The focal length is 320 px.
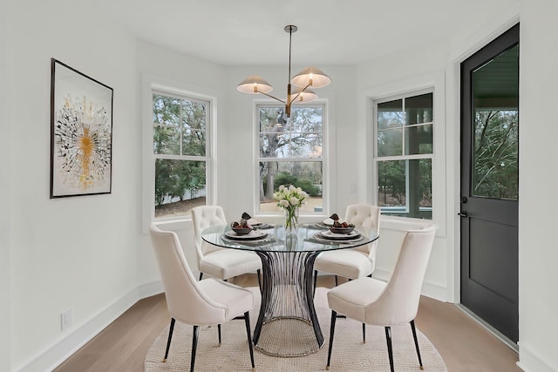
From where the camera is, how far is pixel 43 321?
6.67 feet

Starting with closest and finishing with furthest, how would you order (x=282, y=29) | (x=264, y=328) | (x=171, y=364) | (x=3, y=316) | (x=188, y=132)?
(x=3, y=316)
(x=171, y=364)
(x=264, y=328)
(x=282, y=29)
(x=188, y=132)

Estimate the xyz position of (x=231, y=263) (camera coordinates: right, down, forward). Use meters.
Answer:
(-0.42, 0.68, 2.77)

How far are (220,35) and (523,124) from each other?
2633 millimetres

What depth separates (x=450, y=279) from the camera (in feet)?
10.3

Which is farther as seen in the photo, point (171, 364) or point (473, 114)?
point (473, 114)

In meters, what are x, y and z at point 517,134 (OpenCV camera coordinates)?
(1.77, -0.38, 2.35)

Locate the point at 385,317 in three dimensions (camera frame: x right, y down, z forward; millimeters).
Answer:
(629, 775, 1862)

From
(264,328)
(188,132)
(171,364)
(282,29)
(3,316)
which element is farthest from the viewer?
(188,132)

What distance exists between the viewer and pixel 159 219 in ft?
11.3

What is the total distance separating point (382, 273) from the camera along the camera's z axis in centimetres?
374

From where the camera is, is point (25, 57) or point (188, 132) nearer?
point (25, 57)

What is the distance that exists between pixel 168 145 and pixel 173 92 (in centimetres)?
59

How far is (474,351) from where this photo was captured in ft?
7.36

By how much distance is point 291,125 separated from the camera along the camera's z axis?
4.03 meters

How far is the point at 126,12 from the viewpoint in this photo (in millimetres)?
2688

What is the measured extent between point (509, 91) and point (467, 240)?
134 cm

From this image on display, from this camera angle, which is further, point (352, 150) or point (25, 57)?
point (352, 150)

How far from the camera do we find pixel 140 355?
86.6 inches

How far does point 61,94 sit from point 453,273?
3653 millimetres

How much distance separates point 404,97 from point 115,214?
3.30 meters

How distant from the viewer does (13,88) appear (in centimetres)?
182

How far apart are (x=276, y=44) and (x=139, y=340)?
299cm
